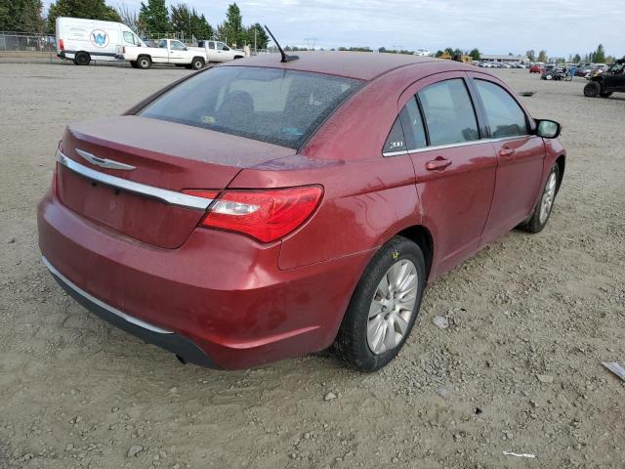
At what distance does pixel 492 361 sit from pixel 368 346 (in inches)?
33.1

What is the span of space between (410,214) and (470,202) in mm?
833

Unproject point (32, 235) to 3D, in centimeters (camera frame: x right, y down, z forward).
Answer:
(-236, 1, 446)

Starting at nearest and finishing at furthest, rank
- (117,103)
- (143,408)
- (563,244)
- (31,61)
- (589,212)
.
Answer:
(143,408) < (563,244) < (589,212) < (117,103) < (31,61)

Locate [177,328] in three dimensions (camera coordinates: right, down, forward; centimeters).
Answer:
(-56, 39, 218)

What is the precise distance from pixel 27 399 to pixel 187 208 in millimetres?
1315

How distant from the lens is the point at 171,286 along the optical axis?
213 cm

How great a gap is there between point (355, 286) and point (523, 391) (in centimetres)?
112

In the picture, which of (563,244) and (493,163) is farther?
(563,244)

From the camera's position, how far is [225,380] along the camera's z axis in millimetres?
2793

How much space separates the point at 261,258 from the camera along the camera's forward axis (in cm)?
210

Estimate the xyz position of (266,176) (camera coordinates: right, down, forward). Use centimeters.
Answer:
(-18, -23, 211)

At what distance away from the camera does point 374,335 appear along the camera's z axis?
2783 millimetres

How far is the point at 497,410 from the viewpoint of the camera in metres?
2.65

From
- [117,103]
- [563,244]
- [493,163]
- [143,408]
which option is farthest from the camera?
[117,103]

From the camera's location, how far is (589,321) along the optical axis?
11.7 feet

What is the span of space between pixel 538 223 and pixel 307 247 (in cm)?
371

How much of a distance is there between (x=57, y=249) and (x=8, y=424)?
817 millimetres

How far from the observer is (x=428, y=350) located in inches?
125

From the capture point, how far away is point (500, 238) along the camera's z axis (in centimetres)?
514

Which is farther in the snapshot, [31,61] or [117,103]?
[31,61]

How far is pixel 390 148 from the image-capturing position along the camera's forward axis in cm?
269

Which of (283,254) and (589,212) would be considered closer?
(283,254)
